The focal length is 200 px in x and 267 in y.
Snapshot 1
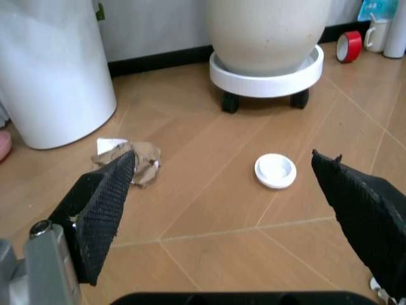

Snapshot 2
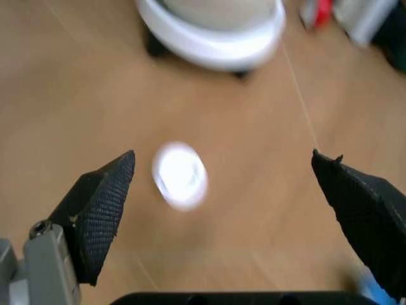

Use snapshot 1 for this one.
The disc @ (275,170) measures 3.8 inches across.
